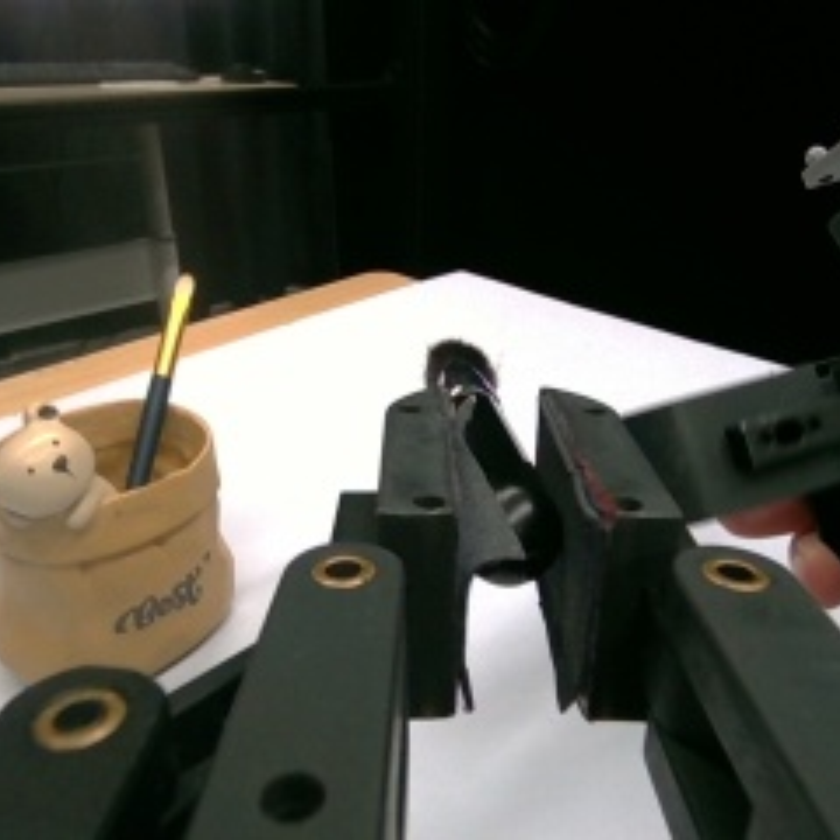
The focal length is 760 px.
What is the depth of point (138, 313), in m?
1.980
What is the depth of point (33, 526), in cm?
22.2
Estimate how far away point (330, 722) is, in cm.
5.4
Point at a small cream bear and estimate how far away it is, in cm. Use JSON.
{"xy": [40, 481], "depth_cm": 20.9}
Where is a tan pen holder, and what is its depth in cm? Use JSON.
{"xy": [106, 554], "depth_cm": 23.3}
